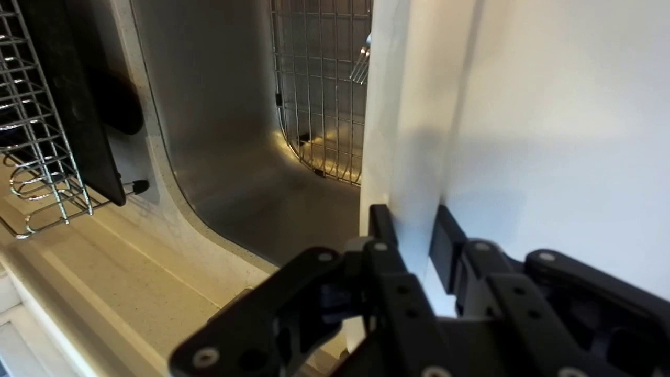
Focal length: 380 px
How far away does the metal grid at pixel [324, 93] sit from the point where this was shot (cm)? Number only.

61.1

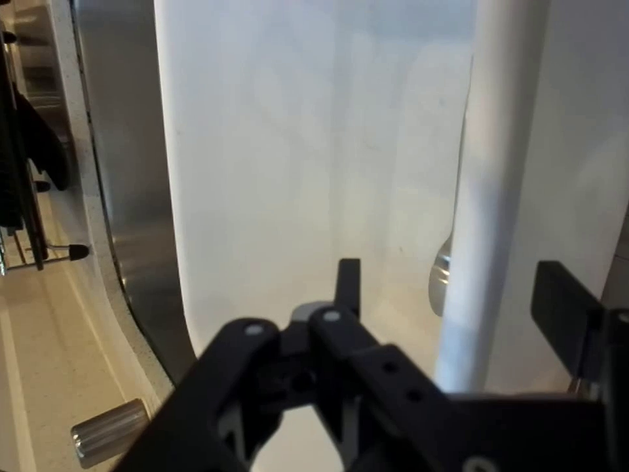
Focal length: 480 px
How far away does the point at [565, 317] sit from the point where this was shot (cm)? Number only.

13.4

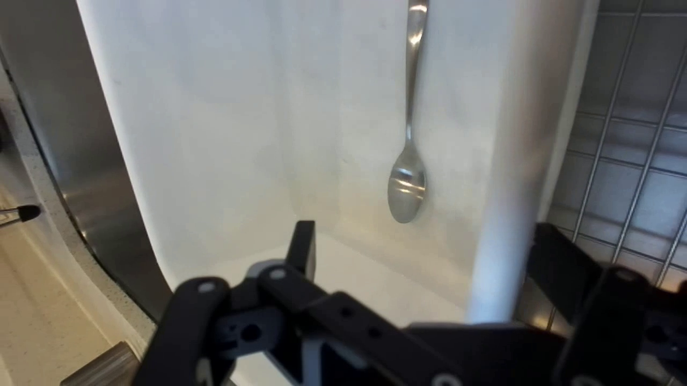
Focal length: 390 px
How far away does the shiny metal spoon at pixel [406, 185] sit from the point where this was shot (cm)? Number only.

31.2

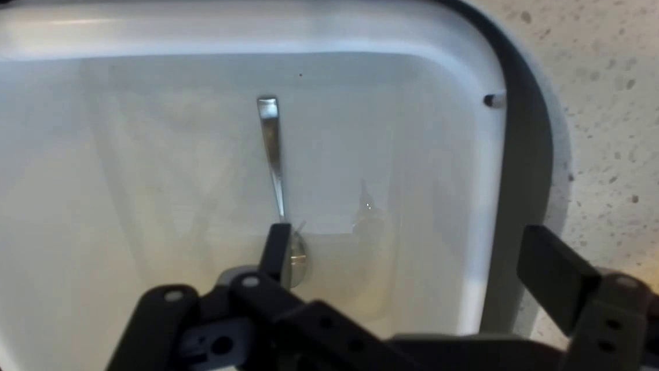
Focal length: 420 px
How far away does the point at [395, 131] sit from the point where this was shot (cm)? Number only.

37.0

